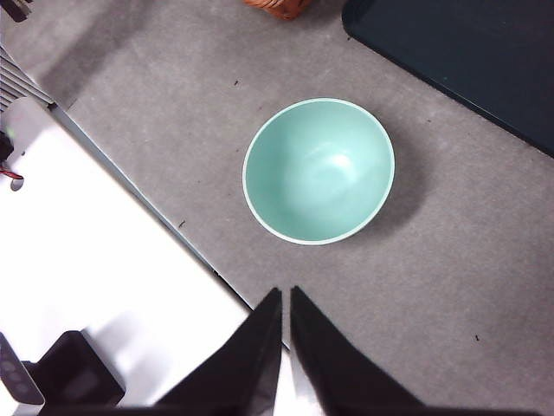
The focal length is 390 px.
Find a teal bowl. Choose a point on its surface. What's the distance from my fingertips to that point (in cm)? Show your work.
Where the fingertips would meet: at (287, 300), depth ~ 12.3 cm
Teal bowl: at (318, 171), depth ~ 36.2 cm
Ahead = object depth - fingertip depth = 36.2 - 12.3 = 23.9 cm
Right of the fingertips ~ 3.1 cm
Down from the fingertips ~ -6.3 cm
Distance = sqrt(ahead**2 + right**2 + down**2) = sqrt(23.9**2 + 3.1**2 + (-6.3)**2) = 24.9 cm
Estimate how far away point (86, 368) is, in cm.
35.2
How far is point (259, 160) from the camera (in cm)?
33.9
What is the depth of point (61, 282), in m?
0.406
